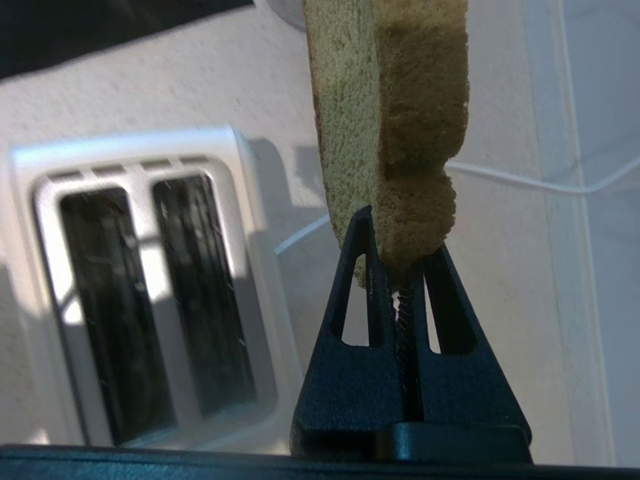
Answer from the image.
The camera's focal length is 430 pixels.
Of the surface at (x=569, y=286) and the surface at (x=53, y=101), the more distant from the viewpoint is the surface at (x=569, y=286).
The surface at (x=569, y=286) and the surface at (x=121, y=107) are 53 cm apart.
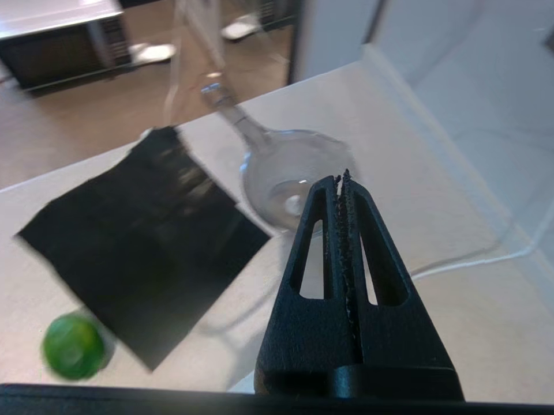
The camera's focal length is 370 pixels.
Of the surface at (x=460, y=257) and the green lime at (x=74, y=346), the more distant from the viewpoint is the surface at (x=460, y=257).
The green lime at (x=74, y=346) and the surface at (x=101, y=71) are 157 cm apart.
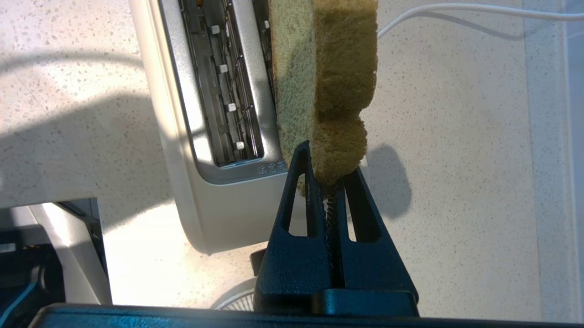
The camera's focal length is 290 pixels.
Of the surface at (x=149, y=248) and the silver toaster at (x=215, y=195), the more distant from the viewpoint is the surface at (x=149, y=248).
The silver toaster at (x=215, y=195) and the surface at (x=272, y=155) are 4 cm apart.
